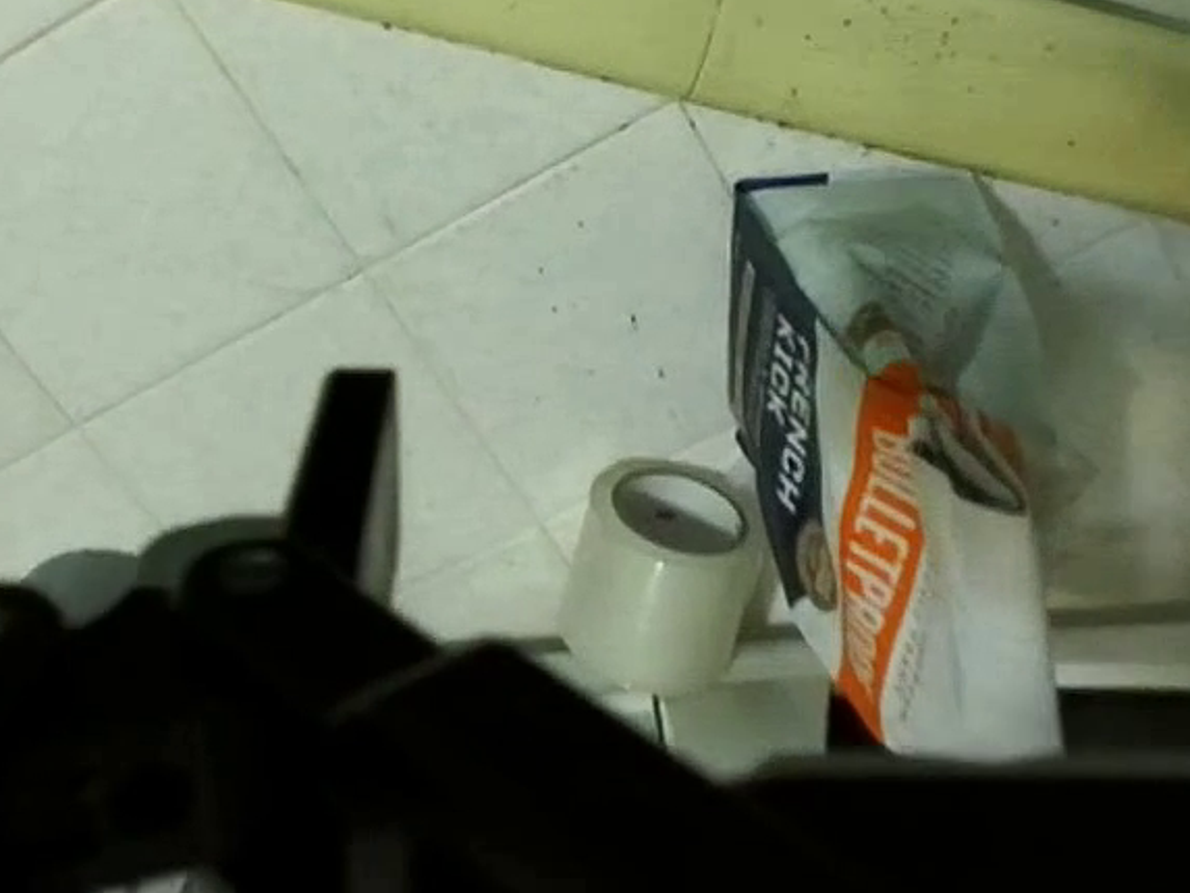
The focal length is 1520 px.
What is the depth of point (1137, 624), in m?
0.518
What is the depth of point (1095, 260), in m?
0.473
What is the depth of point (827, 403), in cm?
40.2
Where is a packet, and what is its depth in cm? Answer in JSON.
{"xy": [898, 495], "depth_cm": 36.9}
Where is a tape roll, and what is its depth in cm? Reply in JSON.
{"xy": [657, 578], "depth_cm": 47.3}
